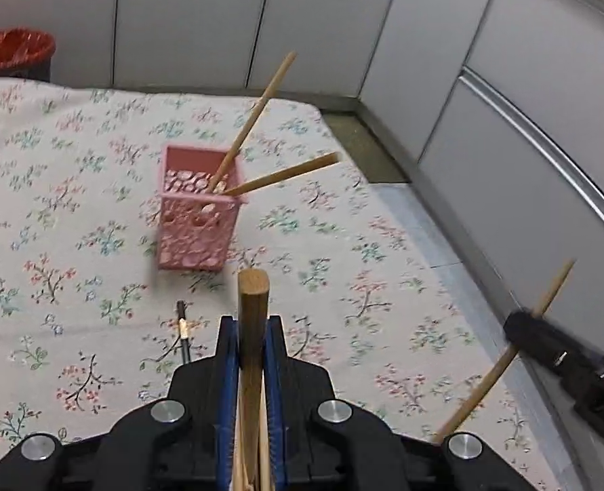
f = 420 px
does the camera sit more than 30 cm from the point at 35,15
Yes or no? Yes.
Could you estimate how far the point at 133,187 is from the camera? Approx. 45 cm.
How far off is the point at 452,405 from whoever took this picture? Approx. 37 cm.
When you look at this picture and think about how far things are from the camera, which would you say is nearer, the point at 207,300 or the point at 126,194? The point at 207,300.
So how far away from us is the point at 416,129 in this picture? Approx. 111 cm.
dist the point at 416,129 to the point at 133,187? Approx. 88 cm.
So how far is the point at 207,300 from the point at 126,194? Approx. 16 cm.
